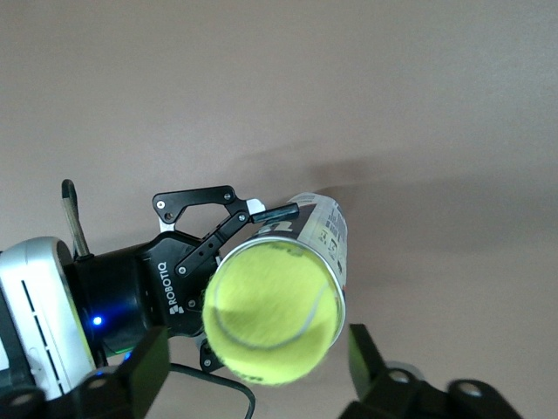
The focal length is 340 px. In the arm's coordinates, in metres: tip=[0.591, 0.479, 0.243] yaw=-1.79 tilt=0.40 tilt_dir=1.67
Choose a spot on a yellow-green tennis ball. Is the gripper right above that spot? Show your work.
Yellow-green tennis ball: at (270, 313)
Going straight down, the gripper lands at: (258, 333)
Offset right in the picture ≈ 0.007 m
Offset up in the picture ≈ 0.013 m
Picture right, in the arm's axes = (cos(yaw), sin(yaw)) = (cos(-1.79), sin(-1.79)) = (-0.217, -0.976)
Picture up, in the arm's axes = (-sin(yaw), cos(yaw)) = (0.976, -0.217)
Move = offset right × picture right + offset up × picture up = 0.007 × (-0.217, -0.976) + 0.013 × (0.976, -0.217) = (0.011, -0.010) m
Target = tip + move = (0.591, 0.479) + (0.011, -0.010) = (0.602, 0.469) m
Distance to move = √(0.011² + (-0.010)²) = 0.015 m
Lined up (within 0.02 m)? 0.015 < 0.02, so yes
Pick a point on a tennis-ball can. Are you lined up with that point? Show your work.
Tennis-ball can: at (316, 231)
Going straight down, the gripper lands at: (258, 333)
Offset right in the picture ≈ 0.009 m
Offset up in the picture ≈ 0.031 m
Picture right, in the arm's axes = (cos(yaw), sin(yaw)) = (cos(-1.79), sin(-1.79)) = (-0.217, -0.976)
Picture up, in the arm's axes = (-sin(yaw), cos(yaw)) = (0.976, -0.217)
Move = offset right × picture right + offset up × picture up = 0.009 × (-0.217, -0.976) + 0.031 × (0.976, -0.217) = (0.028, -0.016) m
Target = tip + move = (0.591, 0.479) + (0.028, -0.016) = (0.619, 0.463) m
Distance to move = √(0.028² + (-0.016)²) = 0.032 m
Lined up (within 0.02 m)? 0.032 ≥ 0.02, so no
